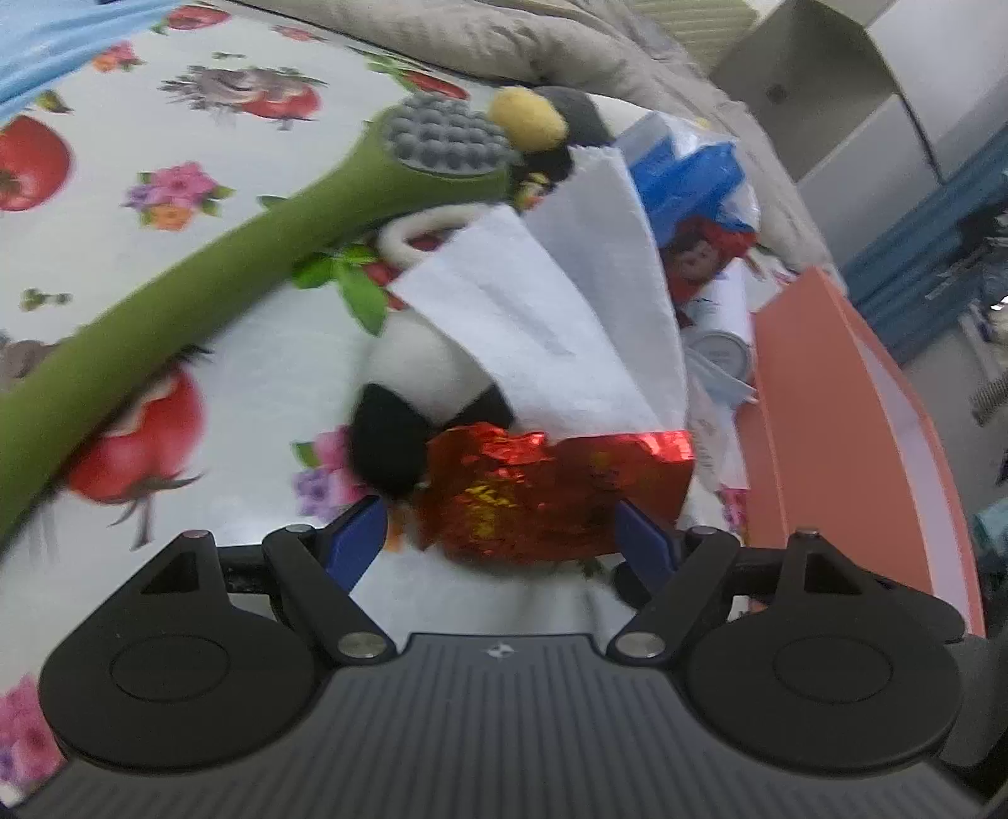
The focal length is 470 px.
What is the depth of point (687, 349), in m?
0.32
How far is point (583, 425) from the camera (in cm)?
16.3
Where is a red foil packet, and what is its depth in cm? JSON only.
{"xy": [520, 499], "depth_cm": 15.4}
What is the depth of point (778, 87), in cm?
152.7
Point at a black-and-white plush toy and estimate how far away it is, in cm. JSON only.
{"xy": [425, 385], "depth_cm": 16.8}
